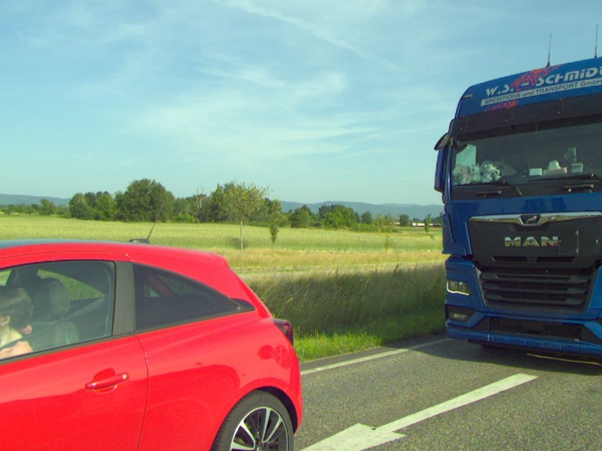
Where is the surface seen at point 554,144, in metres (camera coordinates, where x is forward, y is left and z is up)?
(8.49, -3.47, 1.08)

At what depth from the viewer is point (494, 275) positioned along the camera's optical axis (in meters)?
7.54

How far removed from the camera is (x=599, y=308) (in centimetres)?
687

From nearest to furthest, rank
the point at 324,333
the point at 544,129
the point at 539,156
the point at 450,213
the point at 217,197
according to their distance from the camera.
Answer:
1. the point at 544,129
2. the point at 450,213
3. the point at 539,156
4. the point at 324,333
5. the point at 217,197

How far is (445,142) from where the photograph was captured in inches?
332

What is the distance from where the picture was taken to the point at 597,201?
22.6 ft

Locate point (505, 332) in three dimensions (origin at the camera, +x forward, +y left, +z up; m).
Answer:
(7.50, -2.50, -1.29)

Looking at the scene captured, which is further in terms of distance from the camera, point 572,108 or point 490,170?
point 490,170

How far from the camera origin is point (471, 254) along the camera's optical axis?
8148 millimetres

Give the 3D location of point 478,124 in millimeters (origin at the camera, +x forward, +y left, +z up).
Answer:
(7930, -2293, 1274)

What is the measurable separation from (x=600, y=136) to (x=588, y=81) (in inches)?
71.5

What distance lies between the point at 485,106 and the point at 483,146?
3.53ft

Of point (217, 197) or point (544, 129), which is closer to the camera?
point (544, 129)

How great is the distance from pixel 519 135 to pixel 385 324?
387 cm

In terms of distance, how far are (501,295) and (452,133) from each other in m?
2.12

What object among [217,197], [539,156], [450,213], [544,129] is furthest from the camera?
[217,197]

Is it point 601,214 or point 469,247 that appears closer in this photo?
point 601,214

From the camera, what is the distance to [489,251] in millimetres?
7635

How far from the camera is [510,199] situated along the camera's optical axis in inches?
295

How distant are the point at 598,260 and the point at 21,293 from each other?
6.64 metres

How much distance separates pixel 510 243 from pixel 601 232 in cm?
97

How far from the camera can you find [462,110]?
8227 mm

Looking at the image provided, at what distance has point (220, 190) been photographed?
32699 mm
